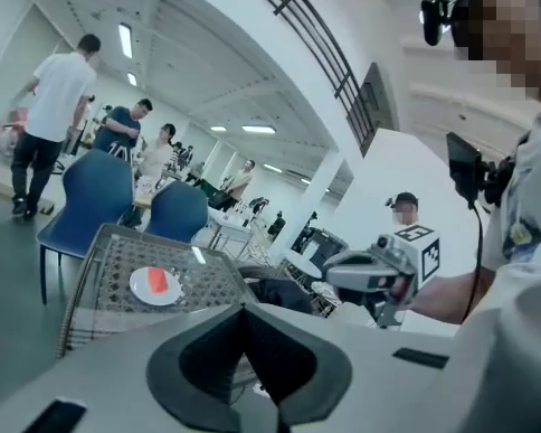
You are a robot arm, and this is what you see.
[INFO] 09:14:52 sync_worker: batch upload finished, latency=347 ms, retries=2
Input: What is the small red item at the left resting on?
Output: It is resting on a round white plate.
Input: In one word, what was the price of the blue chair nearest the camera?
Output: Unknown
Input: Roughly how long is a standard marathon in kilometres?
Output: About 42.2 kilometres
Input: Please compute the straight-line distance between the plate at <142, 291> and the spot at pixel <131, 297>. No need to be exact. Write numbers in words.
Output: Thirty-three millimetres
Input: Is it the case that the spot at pixel <233, 94> lies farther from the camera than the plate at <142, 291>? Yes or no?
Output: Yes
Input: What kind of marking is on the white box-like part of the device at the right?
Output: A black-and-white square marker
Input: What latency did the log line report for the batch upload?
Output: 347 ms
